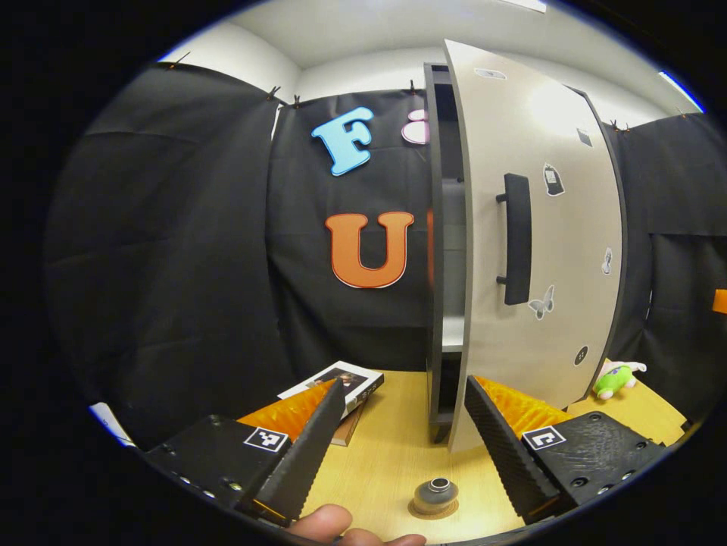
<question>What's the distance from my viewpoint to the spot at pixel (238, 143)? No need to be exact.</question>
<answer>0.68 m</answer>
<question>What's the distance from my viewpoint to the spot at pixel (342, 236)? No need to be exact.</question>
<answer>0.83 m</answer>
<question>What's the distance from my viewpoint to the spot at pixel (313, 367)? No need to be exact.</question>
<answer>0.91 m</answer>
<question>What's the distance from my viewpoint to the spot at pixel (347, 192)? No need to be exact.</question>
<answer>0.82 m</answer>
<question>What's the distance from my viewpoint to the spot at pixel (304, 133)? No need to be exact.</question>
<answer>0.83 m</answer>
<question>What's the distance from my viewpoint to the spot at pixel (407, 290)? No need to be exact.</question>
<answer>0.79 m</answer>
